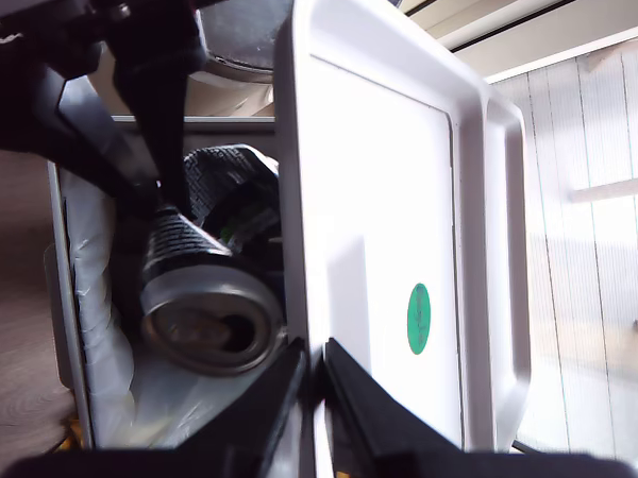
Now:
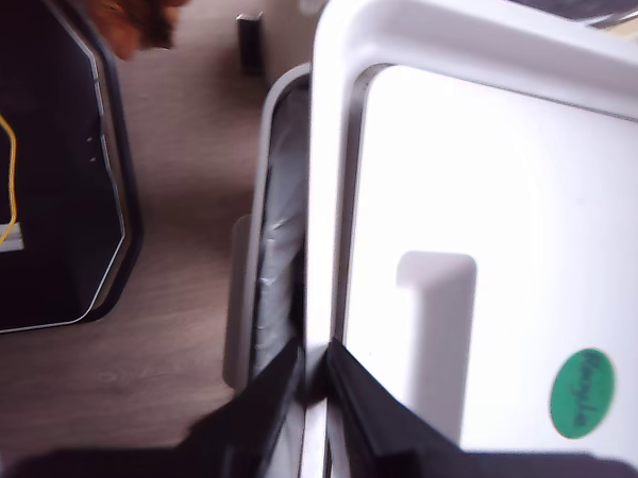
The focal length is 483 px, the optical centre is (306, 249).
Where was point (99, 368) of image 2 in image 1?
out of view
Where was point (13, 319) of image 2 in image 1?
out of view
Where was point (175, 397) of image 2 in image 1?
out of view
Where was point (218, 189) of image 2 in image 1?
[26, 222]
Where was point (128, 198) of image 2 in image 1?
out of view
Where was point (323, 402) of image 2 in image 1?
moved
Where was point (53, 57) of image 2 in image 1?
out of view
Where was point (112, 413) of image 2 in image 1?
out of view
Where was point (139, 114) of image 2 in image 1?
out of view
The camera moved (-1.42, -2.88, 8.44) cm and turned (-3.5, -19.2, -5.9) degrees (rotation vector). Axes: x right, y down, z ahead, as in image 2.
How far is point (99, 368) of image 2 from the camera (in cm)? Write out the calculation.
Same point in image 1: out of view, so can't triangulate
Depth by eye: about 89.2 cm
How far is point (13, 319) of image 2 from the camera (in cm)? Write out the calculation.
Same point in image 1: out of view, so can't triangulate
Depth by eye: about 74.0 cm
